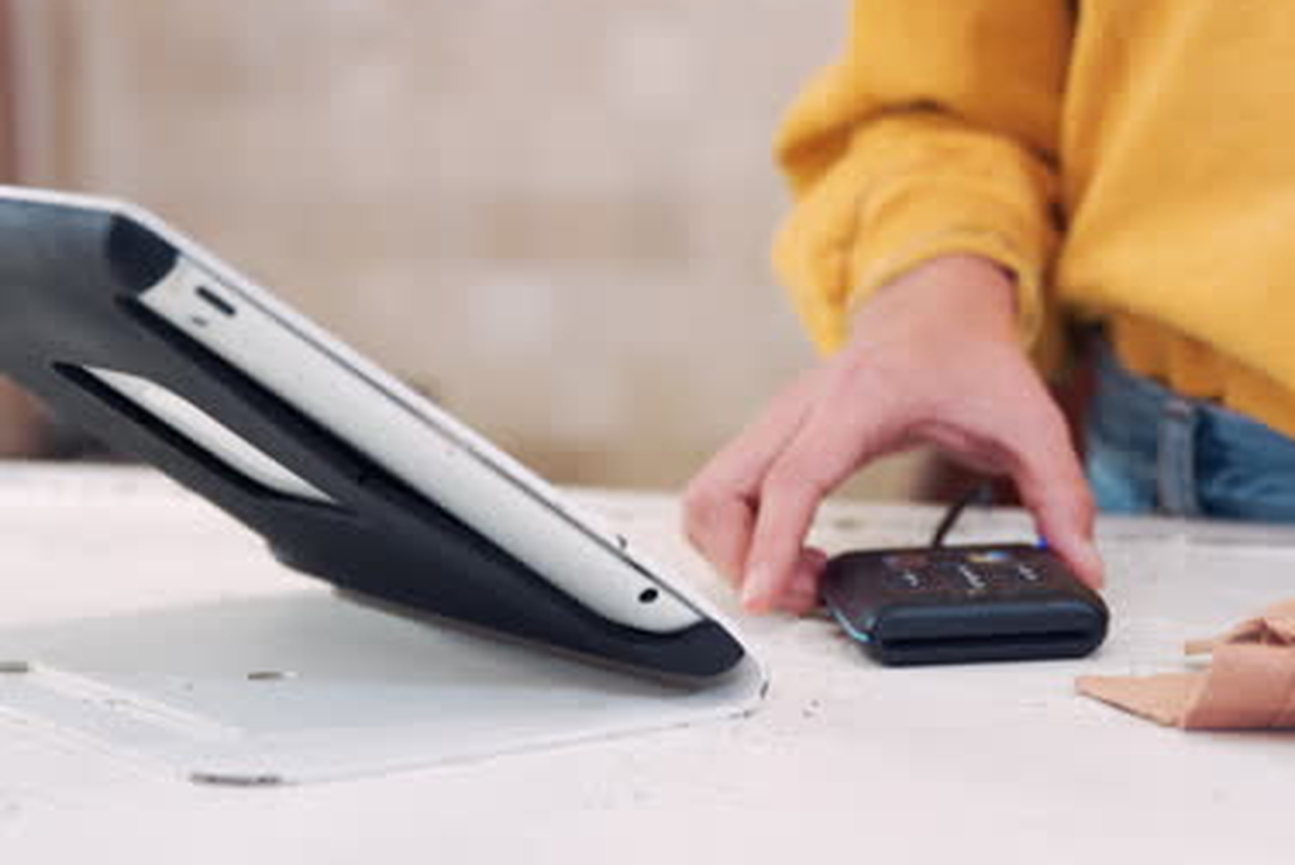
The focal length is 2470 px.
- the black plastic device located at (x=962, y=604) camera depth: 65.4 cm
